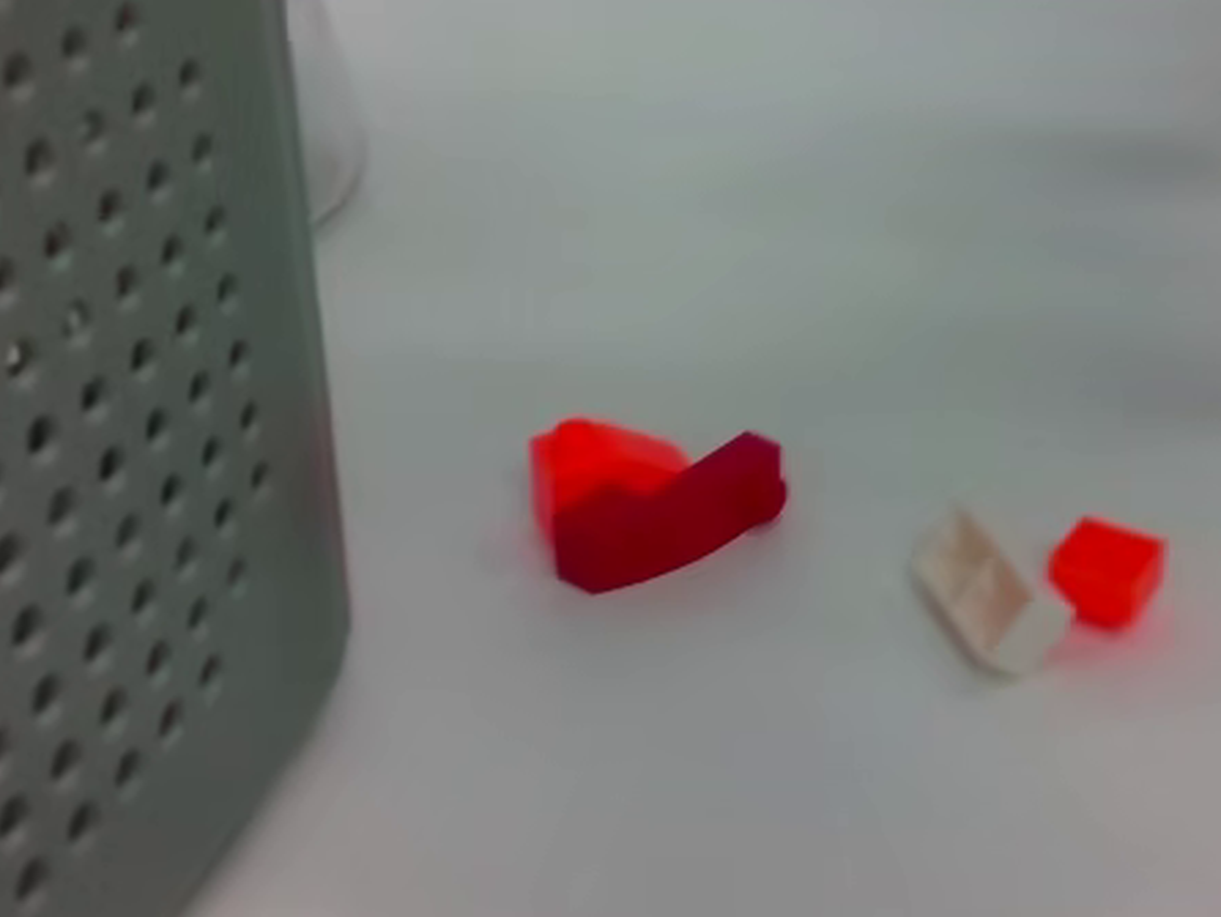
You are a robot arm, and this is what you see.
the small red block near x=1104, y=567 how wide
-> 1.8 cm
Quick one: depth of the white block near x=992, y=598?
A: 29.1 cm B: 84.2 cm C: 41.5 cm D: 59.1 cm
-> A
